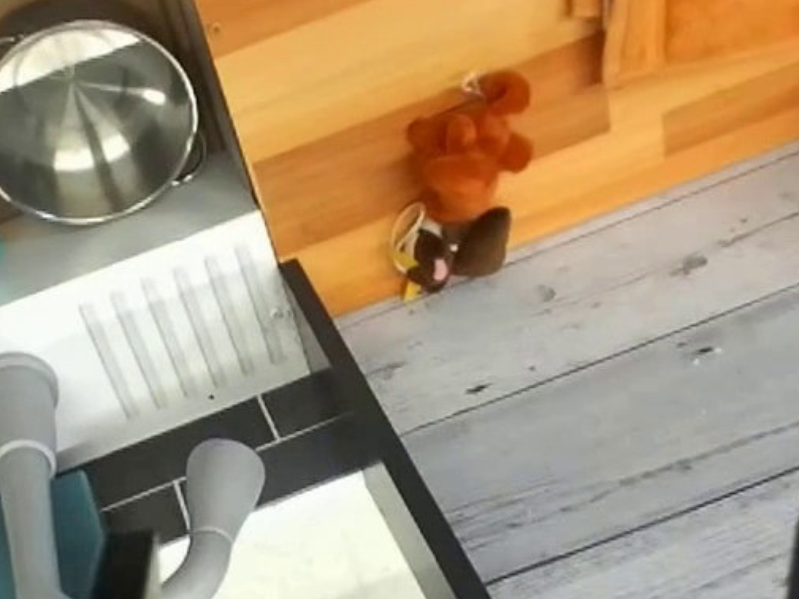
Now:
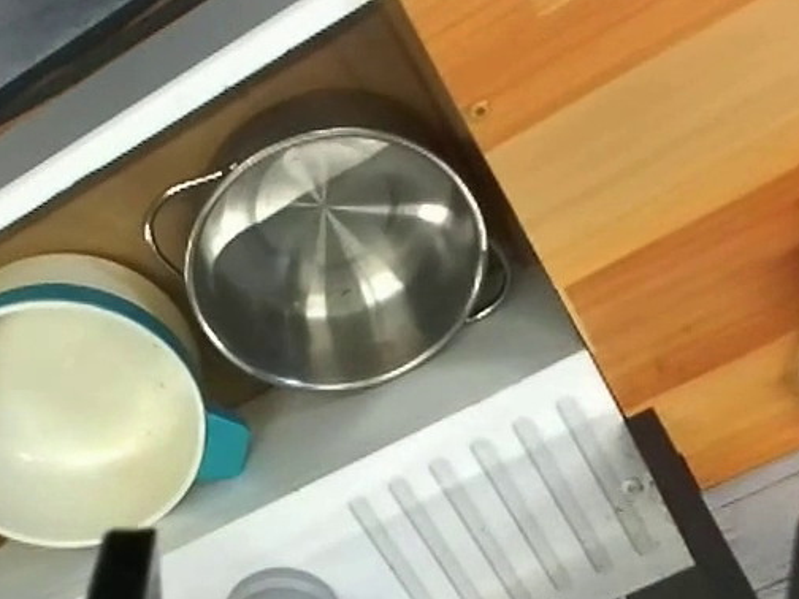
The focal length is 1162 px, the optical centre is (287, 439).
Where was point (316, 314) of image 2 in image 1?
[58, 164]
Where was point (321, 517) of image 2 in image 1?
[53, 316]
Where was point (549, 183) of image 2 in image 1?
[253, 88]
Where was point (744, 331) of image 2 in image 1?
[360, 211]
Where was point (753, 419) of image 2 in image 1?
[358, 273]
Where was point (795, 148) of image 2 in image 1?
[403, 93]
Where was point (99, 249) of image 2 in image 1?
out of view
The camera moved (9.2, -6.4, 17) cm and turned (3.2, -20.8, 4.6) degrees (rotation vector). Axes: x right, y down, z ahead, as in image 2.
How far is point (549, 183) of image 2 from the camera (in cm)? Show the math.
Match in image 1: (253, 88)
Lens distortion: small
With the camera's turn undone = (253, 88) rotated by (-3.2, 20.8, -4.6) degrees = (659, 128)
Shift in x = 659 - 549 = 110 px
Pixels from centre = 659 - 287 = 372 px
Depth = (focal length * move right - pixels from centre * move ahead) / shift = (1162 * 9.2 - 372 * 17) / 110 = (10690.4 - 6324) / 110 = 4366.4 / 110 = 39.7 cm
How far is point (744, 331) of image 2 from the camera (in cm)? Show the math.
Match in image 1: (360, 211)
Lens distortion: small
With the camera's turn undone = (360, 211) rotated by (-3.2, 20.8, -4.6) degrees = (792, 237)
Shift in y = 237 - 331 = -94 px
Pixels from centre = 237 - 439 = -202 px
Depth = (focal length * move down - pixels from centre * move ahead) / shift = (1162 * (-6.4) - (-202) * 17) / (-94) = (-7436.8 - (-3434)) / (-94) = -4002.8 / (-94) = 42.6 cm
